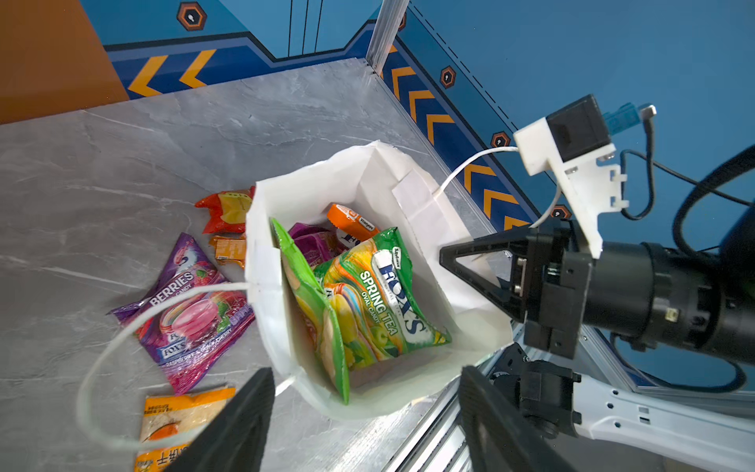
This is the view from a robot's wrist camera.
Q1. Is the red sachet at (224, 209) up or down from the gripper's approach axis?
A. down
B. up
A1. A.

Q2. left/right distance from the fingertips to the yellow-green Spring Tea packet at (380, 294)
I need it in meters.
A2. 0.014 meters to the right

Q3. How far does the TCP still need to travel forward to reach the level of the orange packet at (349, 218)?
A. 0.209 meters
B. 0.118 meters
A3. A.

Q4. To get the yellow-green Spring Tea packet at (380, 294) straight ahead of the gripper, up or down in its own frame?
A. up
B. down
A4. B.

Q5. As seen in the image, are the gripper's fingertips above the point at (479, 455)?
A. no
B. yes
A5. B.

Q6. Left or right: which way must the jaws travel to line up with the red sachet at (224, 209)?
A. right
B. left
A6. B.

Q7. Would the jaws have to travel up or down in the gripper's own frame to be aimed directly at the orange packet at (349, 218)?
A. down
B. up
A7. A.

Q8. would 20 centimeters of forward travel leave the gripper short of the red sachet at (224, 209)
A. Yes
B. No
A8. A.

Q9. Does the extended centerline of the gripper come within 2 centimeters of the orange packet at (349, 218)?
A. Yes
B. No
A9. B.

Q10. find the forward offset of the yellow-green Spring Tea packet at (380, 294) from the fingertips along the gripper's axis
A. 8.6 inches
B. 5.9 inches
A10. B.

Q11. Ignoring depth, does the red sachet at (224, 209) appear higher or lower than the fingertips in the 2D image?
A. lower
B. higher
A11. B.

